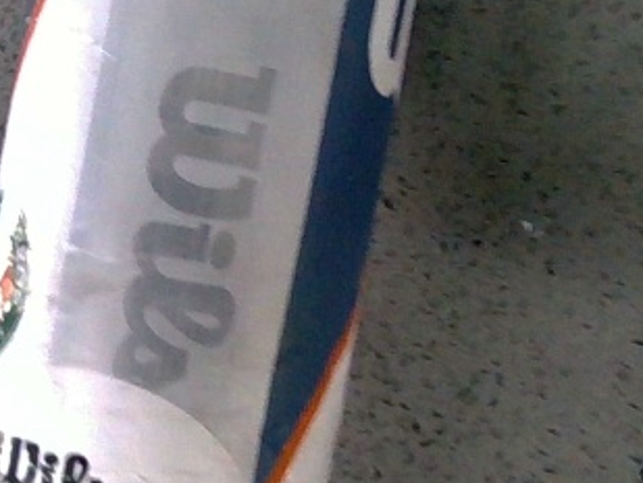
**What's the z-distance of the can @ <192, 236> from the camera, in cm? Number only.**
12.5

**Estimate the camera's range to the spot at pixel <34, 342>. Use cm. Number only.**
12.5

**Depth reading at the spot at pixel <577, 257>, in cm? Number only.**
18.4

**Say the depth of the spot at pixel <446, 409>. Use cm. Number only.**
18.5

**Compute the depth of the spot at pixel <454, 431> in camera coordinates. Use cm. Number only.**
18.4

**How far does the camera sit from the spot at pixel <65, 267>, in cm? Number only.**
12.4

